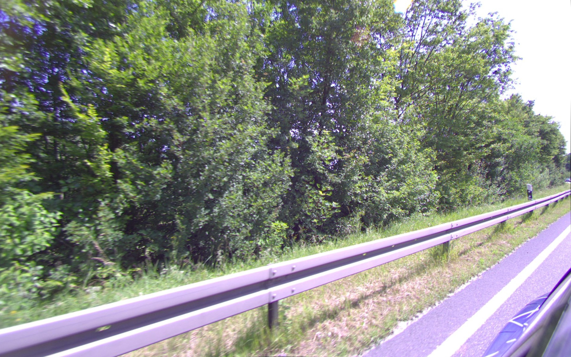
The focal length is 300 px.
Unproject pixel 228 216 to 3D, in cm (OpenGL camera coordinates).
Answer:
(-95, -71, -532)

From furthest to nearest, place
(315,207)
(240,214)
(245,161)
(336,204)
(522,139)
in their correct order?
(522,139), (315,207), (336,204), (245,161), (240,214)

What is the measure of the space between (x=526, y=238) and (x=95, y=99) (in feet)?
31.4

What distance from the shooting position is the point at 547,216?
1133 cm

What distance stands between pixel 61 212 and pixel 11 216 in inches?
38.9

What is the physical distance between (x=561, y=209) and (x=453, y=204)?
4.47m

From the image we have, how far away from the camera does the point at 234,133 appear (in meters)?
5.49

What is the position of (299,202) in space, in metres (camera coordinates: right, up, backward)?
(0.45, -0.64, -7.22)

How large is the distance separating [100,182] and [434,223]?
7.95 m

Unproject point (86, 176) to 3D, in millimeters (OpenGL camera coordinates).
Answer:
(-3159, -27, -4793)

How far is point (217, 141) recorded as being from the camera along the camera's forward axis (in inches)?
202

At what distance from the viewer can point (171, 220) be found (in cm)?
505

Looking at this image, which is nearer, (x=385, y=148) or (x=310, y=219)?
(x=310, y=219)

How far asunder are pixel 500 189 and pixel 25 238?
903 inches

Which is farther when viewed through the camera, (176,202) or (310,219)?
(310,219)

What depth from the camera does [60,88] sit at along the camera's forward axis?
4961 millimetres

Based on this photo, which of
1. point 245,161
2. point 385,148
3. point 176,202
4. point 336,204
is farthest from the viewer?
point 385,148

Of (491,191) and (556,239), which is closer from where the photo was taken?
(556,239)

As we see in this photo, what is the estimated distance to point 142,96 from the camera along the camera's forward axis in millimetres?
5160

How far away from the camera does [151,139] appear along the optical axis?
484cm

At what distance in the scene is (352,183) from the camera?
7.72 metres

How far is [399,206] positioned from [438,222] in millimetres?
1241

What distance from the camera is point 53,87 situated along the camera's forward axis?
498 centimetres
